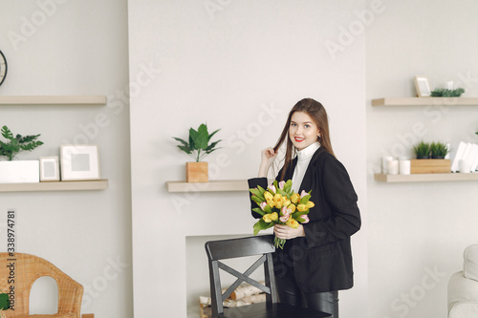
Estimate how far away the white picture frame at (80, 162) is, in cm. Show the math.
Edges: (60, 162), (99, 162)
Real size ≈ 24.3 cm
Size in pixels = 99 - 60 = 39 px
Focal length ≈ 510 px
Depth = focal length × real size / size in pixels = 510 × 24.3 / 39 = 317.8 cm
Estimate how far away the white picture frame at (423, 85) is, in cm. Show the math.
Edges: (422, 77), (422, 97)
Real size ≈ 13.8 cm
Size in pixels = 97 - 77 = 20 px
Depth = focal length × real size / size in pixels = 510 × 13.8 / 20 = 351.9 cm
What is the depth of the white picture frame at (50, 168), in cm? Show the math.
Edges: (49, 156), (49, 181)
Real size ≈ 15.1 cm
Size in pixels = 181 - 156 = 25 px
Depth = focal length × real size / size in pixels = 510 × 15.1 / 25 = 308.0 cm
